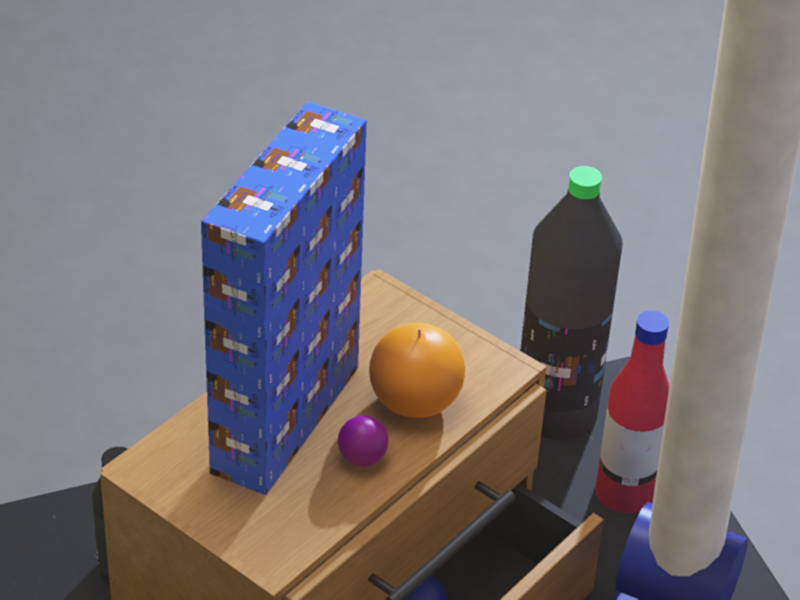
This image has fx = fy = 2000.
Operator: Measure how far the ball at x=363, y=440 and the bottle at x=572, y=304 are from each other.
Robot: about 0.35 m
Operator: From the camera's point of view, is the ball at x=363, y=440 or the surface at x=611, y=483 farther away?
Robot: the surface at x=611, y=483
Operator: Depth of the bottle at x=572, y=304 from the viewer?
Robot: about 1.94 m
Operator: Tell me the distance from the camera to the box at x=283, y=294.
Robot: about 1.56 m
